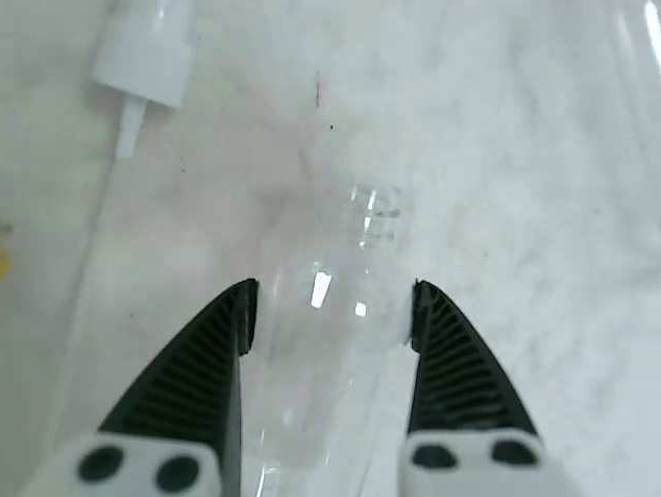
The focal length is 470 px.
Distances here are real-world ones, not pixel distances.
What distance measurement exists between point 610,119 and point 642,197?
2.6 centimetres

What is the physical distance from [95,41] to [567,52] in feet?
0.45

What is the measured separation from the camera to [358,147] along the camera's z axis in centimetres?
14.3

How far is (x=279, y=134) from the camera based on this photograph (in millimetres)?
143

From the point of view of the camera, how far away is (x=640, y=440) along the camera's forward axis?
0.16 m

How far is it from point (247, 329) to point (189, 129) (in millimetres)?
65

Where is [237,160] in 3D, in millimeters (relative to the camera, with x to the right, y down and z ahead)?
(-29, -27, 145)

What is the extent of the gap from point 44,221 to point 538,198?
6.09 inches

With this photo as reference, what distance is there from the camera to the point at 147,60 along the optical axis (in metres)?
0.14

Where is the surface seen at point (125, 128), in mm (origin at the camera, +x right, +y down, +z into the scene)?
(-62, -36, 144)

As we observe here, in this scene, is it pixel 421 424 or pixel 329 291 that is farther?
pixel 329 291

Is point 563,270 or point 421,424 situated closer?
point 421,424

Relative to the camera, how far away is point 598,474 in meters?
0.17

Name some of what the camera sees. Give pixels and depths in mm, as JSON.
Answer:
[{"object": "white table", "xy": [518, 155], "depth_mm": 141}]

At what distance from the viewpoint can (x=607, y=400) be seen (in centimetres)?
15.8

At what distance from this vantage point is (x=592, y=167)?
0.14 metres

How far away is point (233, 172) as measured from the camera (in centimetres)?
14.6
